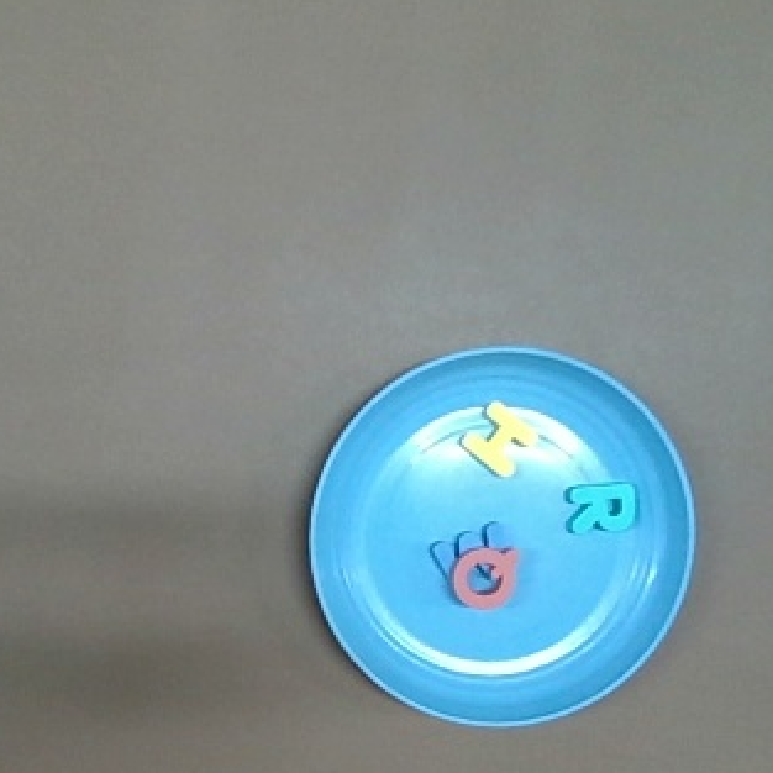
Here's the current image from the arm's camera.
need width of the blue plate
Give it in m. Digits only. 0.197
